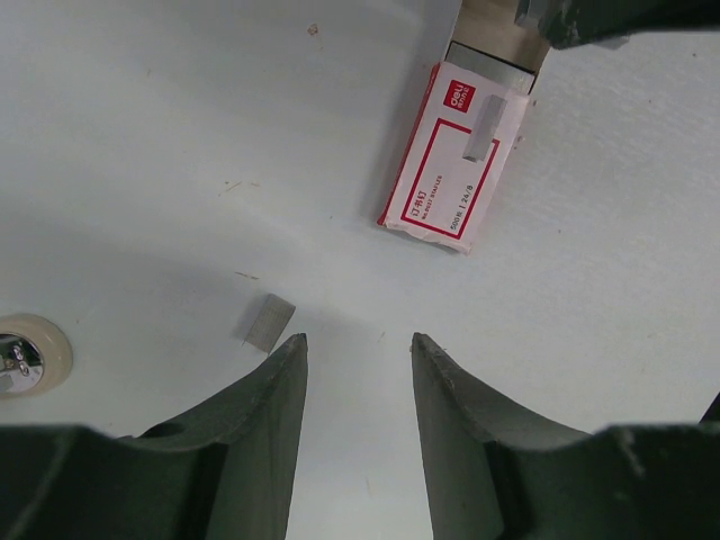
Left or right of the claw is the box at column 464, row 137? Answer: Right
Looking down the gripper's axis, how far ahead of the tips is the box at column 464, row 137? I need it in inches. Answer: Roughly 2.6 in
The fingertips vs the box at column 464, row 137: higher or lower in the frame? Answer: Lower
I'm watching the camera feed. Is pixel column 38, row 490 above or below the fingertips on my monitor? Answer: Below
